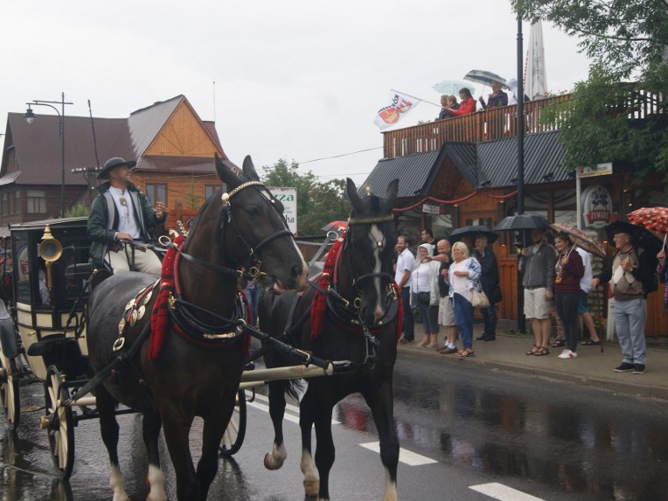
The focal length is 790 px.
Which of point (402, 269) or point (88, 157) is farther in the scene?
point (88, 157)

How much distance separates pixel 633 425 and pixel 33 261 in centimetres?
646

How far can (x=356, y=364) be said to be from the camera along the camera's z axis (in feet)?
18.1

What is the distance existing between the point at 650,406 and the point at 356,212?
589 centimetres

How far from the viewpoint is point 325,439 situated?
568 cm

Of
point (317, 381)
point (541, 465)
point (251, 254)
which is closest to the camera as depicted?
point (251, 254)

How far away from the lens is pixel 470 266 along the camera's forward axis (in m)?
13.6

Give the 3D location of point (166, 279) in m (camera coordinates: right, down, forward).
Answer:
(-1.05, 0.18, 4.97)

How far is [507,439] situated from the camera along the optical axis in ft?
25.9

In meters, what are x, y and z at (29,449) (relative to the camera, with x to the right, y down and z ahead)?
(-3.09, 2.02, 8.02)

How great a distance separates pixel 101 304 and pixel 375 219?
2316mm

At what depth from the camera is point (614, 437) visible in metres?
7.92

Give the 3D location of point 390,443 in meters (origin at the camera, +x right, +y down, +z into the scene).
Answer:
(0.39, 1.31, 5.40)

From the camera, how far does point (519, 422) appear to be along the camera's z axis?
8661mm

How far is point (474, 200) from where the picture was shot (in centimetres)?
1982

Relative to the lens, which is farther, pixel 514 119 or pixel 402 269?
pixel 514 119

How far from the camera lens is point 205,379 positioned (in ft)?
15.6

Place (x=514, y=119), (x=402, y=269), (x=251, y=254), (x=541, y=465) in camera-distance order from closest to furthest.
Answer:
(x=251, y=254) → (x=541, y=465) → (x=402, y=269) → (x=514, y=119)

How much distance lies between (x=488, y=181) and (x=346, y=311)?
43.6 ft

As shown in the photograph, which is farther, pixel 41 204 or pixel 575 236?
pixel 41 204

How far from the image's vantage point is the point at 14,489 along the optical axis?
654cm

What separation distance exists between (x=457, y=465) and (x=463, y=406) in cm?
282

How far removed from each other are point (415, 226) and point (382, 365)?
1635 centimetres
